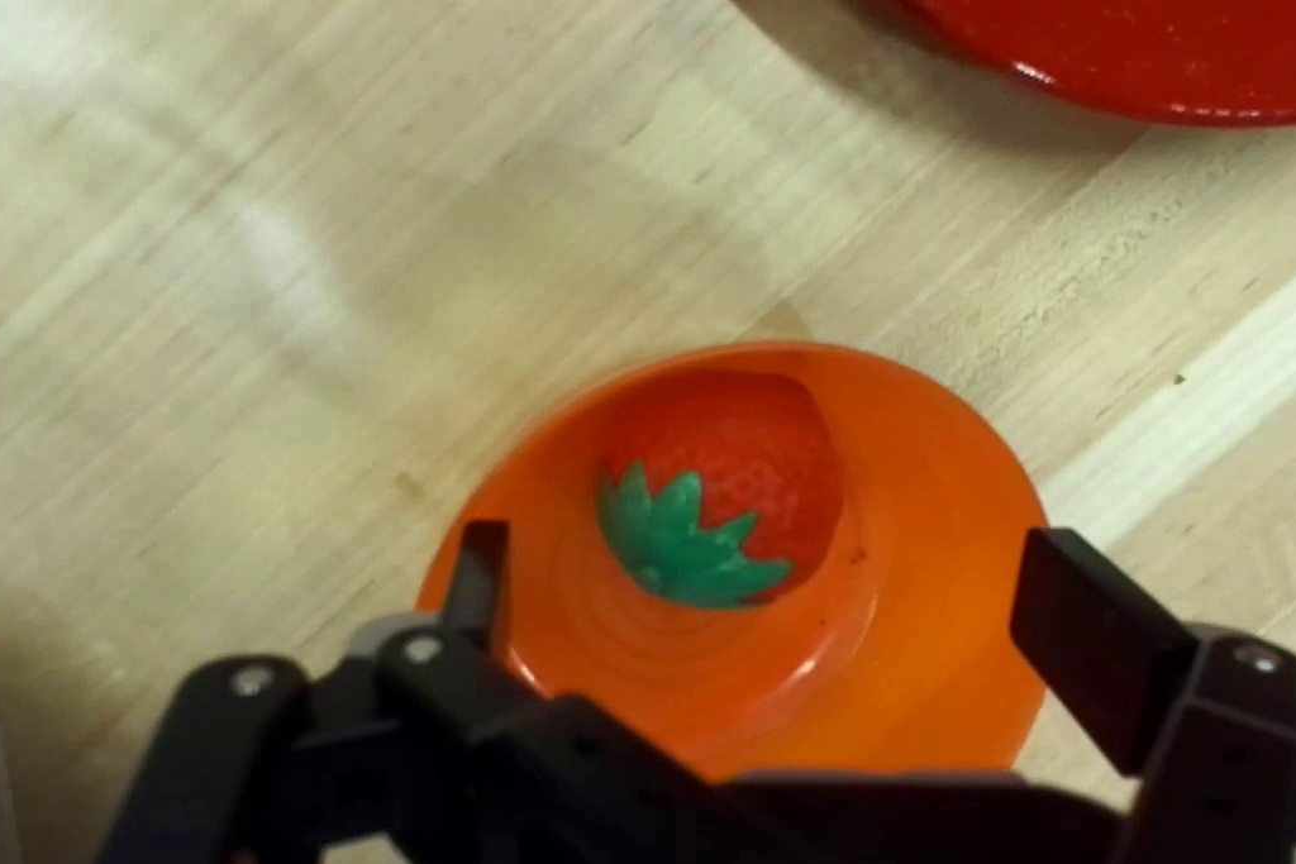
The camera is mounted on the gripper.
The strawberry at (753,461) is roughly forty-nine millimetres across.
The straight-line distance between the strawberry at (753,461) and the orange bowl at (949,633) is sixty-three millimetres.
